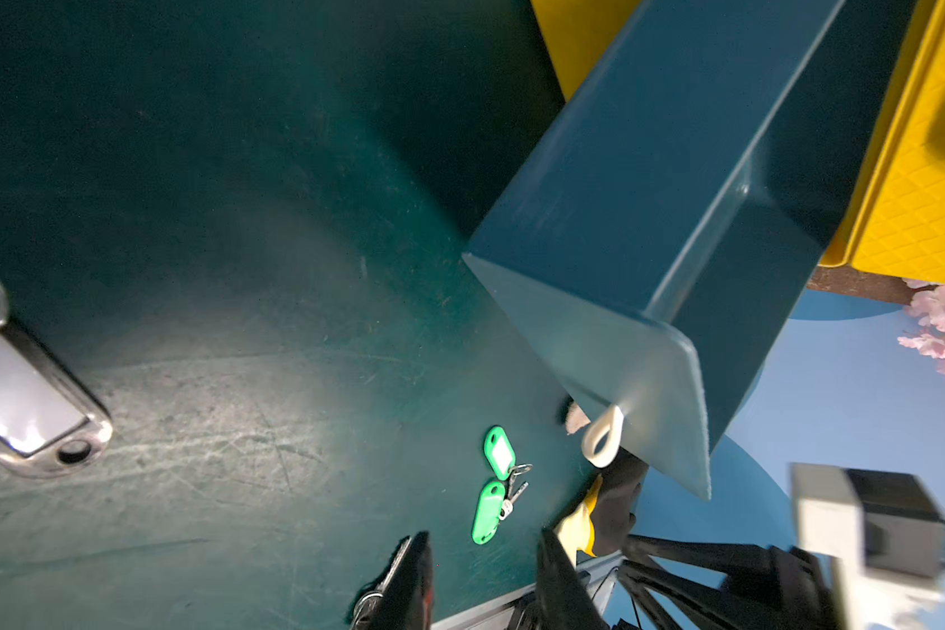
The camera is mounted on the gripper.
Ignoring sideways offset, the green key tag @ (487, 516) is ahead of the fingertips along the gripper's axis by 13.1 cm.
The lateral move that lines the hand up with the white handle @ (606, 428) is 4.8 cm right.
The fingertips would draw level with the white handle @ (606, 428) after a forward move of 5.5 cm.
